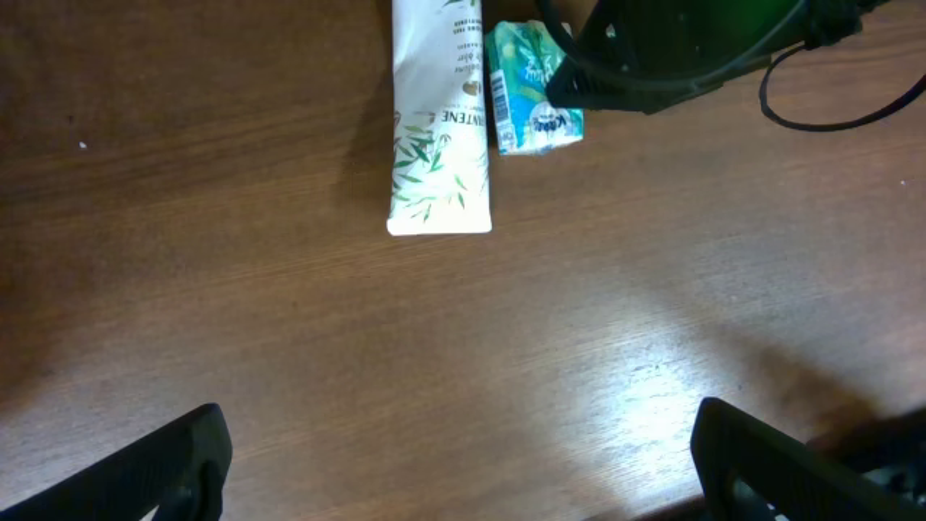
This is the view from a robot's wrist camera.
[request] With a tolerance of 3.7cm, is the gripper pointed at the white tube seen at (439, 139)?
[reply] yes
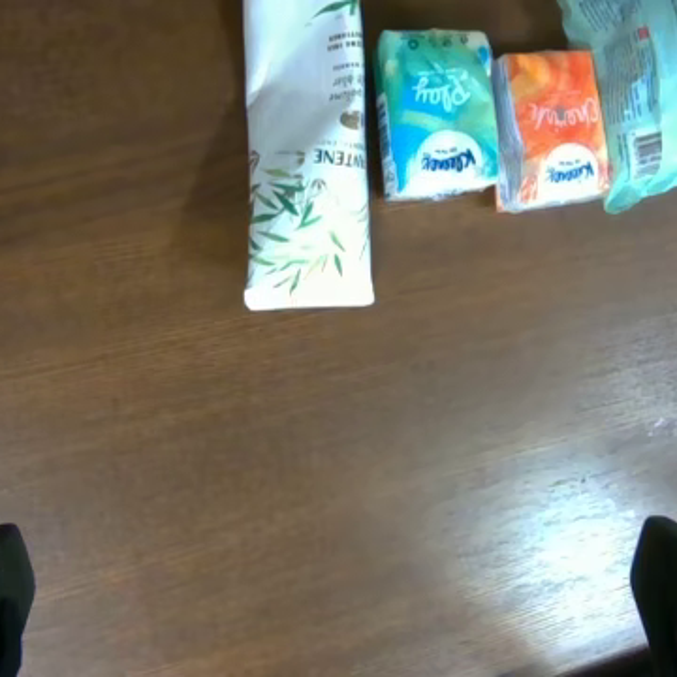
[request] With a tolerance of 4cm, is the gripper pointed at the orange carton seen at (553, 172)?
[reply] no
